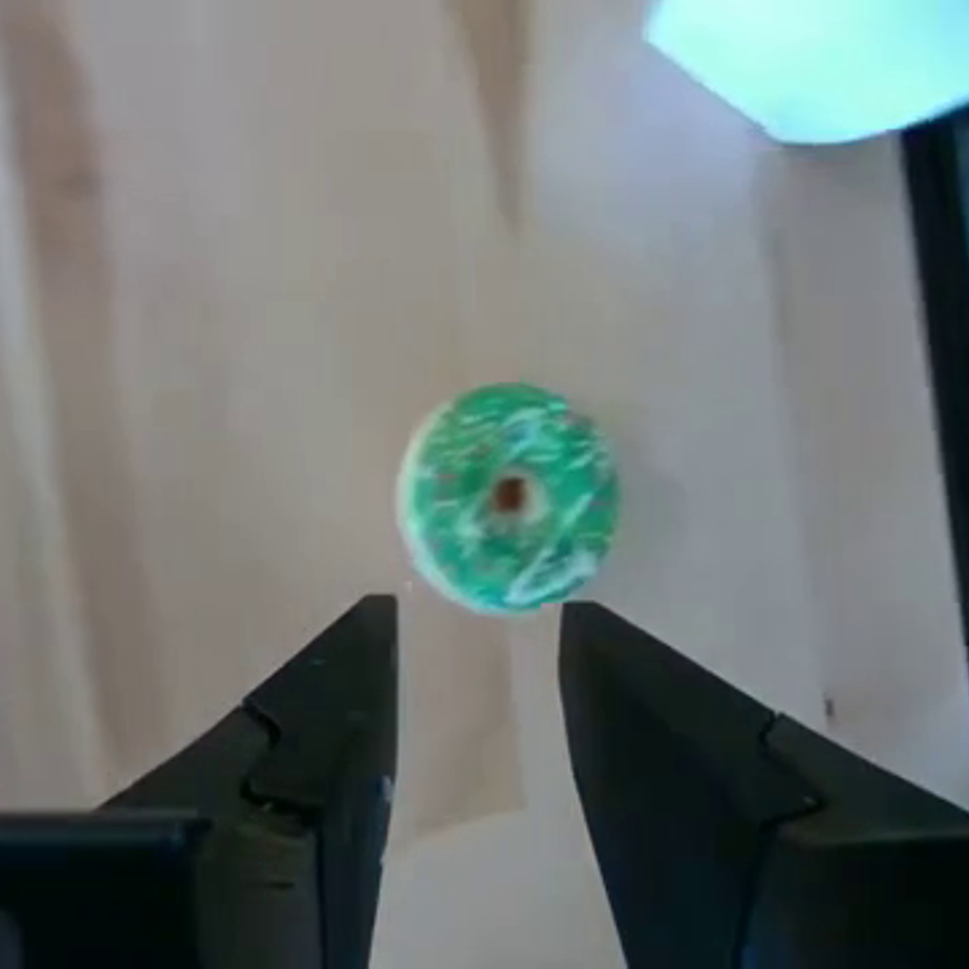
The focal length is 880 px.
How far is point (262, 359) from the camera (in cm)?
19.3
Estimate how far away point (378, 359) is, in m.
0.202
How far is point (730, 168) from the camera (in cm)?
23.6
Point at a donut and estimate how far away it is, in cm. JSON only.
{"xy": [510, 496], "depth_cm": 19.1}
